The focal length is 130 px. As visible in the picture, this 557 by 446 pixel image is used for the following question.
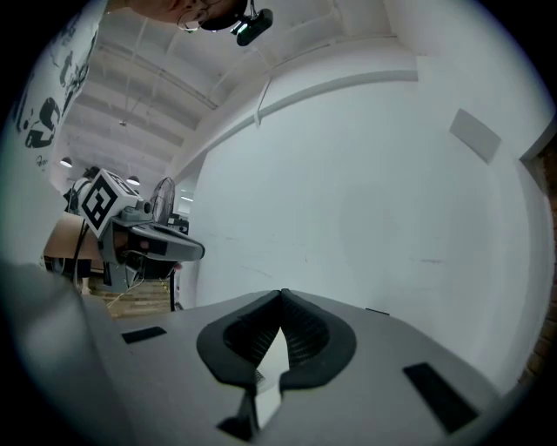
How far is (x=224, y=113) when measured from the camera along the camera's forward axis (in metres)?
1.748

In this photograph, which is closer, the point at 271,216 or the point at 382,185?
the point at 382,185

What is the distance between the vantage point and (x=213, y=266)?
3.337 ft

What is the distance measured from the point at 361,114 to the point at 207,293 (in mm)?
1759

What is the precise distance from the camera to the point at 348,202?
1.779 ft

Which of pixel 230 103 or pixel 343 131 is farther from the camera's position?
pixel 230 103

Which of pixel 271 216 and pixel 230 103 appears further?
pixel 230 103

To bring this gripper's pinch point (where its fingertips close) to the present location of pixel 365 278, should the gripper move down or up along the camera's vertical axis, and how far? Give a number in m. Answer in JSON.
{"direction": "down", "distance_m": 0.167}

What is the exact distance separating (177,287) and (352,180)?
2412 millimetres

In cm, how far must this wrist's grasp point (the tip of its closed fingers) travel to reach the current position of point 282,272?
58.1

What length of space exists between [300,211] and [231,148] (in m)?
1.183

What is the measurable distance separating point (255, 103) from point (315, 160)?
49.04 inches

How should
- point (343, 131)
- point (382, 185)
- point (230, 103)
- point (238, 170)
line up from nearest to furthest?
point (382, 185), point (343, 131), point (238, 170), point (230, 103)

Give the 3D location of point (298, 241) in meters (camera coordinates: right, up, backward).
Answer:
(0.095, -0.097, -0.637)

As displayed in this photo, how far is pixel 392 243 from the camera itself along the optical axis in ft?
1.342

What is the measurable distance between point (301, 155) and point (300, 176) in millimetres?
151

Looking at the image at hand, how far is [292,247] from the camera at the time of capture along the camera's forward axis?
64.9 cm

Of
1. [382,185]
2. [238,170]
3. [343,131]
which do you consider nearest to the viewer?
[382,185]

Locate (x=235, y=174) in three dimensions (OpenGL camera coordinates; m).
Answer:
(-0.400, 0.428, -1.115)

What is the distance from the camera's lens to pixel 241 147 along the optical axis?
46.58 inches

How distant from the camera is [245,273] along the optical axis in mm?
790

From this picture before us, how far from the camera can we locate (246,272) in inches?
31.05

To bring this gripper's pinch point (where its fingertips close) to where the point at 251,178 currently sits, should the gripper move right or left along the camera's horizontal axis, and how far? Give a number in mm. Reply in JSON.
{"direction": "left", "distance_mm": 204}

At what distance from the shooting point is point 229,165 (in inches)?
48.59

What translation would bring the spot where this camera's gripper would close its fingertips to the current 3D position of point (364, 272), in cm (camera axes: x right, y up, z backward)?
(33.9, -14.5, -34.1)

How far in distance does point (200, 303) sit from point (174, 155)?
5.477 meters

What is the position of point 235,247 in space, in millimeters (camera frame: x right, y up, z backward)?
(-314, -183, -896)
